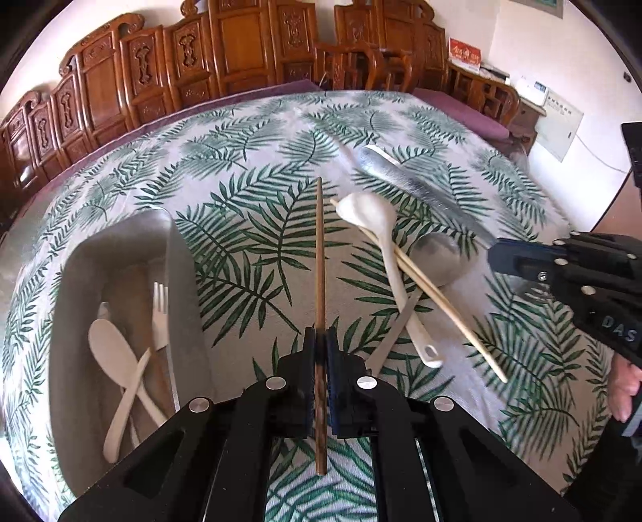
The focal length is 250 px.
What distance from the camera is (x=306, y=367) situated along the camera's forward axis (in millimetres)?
89

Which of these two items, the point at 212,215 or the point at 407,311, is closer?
the point at 407,311

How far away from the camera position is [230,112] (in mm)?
404

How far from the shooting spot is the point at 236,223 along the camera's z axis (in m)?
0.22

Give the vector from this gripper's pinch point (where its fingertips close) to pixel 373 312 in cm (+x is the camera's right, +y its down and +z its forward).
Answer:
(3.8, -0.6, 4.3)

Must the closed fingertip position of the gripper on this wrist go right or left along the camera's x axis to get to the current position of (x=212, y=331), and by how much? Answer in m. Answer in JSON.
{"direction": "left", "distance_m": 0.077}

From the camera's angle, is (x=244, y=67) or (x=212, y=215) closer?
(x=212, y=215)

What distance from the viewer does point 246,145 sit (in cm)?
30.9

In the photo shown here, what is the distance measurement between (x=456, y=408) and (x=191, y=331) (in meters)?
0.15

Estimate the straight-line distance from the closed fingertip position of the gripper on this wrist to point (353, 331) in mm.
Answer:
42

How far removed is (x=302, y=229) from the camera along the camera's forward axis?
21.7cm

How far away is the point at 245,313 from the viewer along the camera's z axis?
17.0cm

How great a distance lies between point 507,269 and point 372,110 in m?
0.44

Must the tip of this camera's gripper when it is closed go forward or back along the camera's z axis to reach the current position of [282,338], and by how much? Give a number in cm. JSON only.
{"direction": "forward", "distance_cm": 3.1}

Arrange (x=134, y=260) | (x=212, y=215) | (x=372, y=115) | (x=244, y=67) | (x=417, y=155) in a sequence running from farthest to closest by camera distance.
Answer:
1. (x=244, y=67)
2. (x=372, y=115)
3. (x=417, y=155)
4. (x=212, y=215)
5. (x=134, y=260)

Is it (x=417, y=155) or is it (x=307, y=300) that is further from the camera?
(x=417, y=155)

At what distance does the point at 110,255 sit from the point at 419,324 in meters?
0.27

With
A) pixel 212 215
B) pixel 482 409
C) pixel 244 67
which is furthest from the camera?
pixel 244 67

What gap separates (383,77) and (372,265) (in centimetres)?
67.5

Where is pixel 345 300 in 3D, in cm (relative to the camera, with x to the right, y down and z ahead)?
(1.8, 1.9, 17.9)

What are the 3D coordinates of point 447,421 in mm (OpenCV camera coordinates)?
(39, 45, 58)

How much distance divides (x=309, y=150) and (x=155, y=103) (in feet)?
3.44

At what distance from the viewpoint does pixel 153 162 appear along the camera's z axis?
0.997 ft

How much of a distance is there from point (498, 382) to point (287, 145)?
0.36 m

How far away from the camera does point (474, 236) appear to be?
219 millimetres

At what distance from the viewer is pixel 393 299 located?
0.18 meters

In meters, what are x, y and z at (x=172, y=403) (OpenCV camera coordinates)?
(-0.100, 0.088, 0.128)
